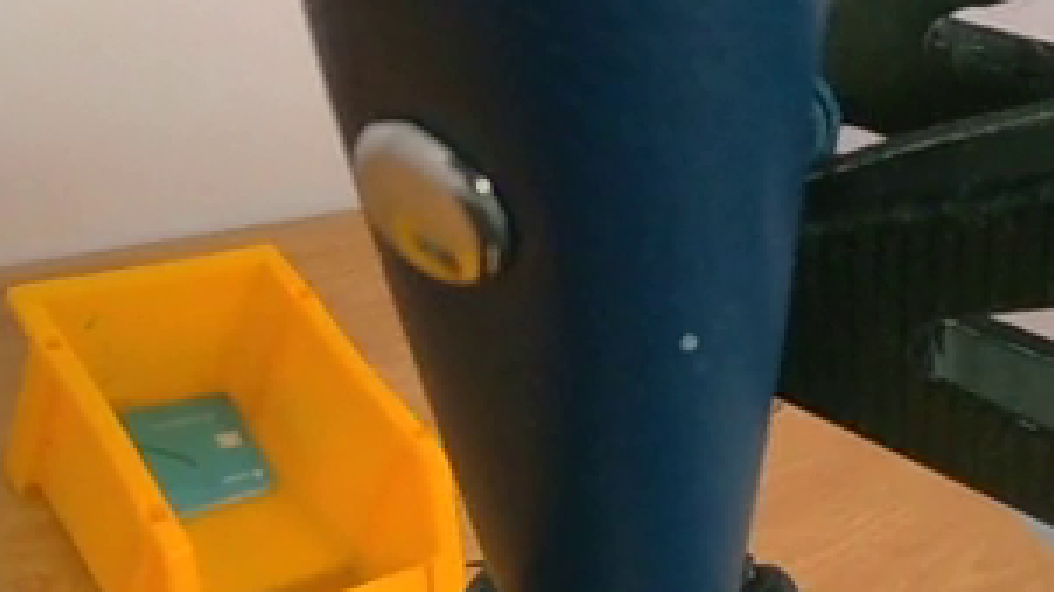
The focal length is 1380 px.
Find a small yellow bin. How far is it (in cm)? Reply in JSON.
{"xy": [295, 537], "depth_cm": 57.1}
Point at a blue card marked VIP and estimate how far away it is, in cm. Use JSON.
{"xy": [201, 457], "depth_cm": 58.4}
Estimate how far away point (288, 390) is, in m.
0.589
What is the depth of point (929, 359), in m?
0.095
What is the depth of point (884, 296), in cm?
9.1
